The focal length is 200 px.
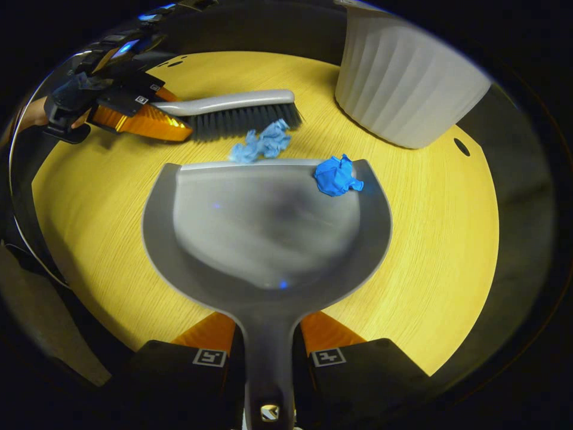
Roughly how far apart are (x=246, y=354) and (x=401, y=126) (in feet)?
1.03

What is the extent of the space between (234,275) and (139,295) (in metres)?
0.15

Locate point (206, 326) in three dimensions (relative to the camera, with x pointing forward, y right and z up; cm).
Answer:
(9.2, -4.8, -8.0)

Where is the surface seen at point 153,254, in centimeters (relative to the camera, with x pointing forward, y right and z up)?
(11.9, -10.3, -3.4)

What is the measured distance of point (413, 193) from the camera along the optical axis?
24.4 cm

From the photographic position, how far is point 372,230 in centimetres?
17.2

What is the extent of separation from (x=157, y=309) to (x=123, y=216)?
156 mm

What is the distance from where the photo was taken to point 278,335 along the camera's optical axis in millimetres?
92

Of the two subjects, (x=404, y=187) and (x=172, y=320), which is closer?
(x=172, y=320)

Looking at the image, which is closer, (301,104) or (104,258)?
(104,258)

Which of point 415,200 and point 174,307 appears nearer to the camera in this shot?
point 174,307

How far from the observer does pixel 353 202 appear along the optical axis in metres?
0.20

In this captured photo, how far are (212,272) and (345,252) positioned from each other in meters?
0.13

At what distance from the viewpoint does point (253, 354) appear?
0.08 m

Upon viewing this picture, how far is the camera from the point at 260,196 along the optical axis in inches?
7.77

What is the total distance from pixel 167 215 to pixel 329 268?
17.1cm

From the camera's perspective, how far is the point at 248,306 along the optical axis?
122 millimetres

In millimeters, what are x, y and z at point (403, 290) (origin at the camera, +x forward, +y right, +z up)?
(195, 156, -108)

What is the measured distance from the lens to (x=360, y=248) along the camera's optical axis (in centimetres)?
17.1

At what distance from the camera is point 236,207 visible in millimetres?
191

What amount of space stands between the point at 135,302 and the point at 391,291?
328 millimetres
